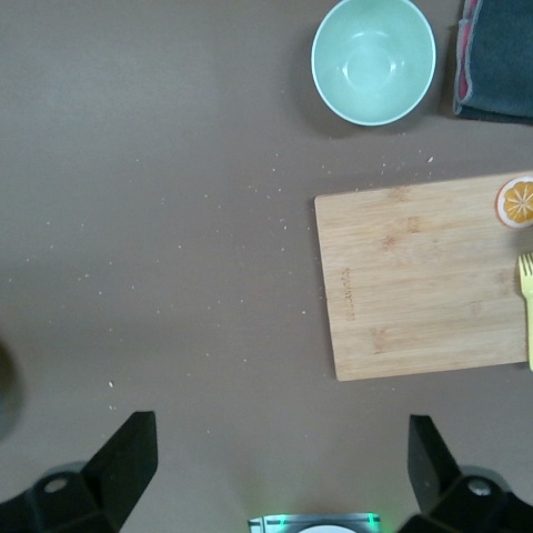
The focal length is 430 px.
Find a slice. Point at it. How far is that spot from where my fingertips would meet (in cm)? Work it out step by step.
Where the fingertips would meet: at (286, 424), depth ≈ 16.4 cm
Slice: at (523, 199), depth ≈ 48.1 cm
Forward = object depth - fingertip depth = 48.1 - 16.4 = 31.7 cm
Right of the fingertips ≈ 24.6 cm
Down from the fingertips ≈ -13.8 cm
Straight-line distance = √(forward² + right² + down²) = √(31.7² + 24.6² + (-13.8)²) = 42.4 cm
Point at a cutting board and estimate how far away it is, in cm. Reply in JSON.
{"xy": [419, 258], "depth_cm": 50.7}
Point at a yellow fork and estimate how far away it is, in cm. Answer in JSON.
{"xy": [530, 272], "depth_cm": 50.0}
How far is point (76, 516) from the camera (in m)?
0.092
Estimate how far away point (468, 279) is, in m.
0.513
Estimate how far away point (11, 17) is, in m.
0.457
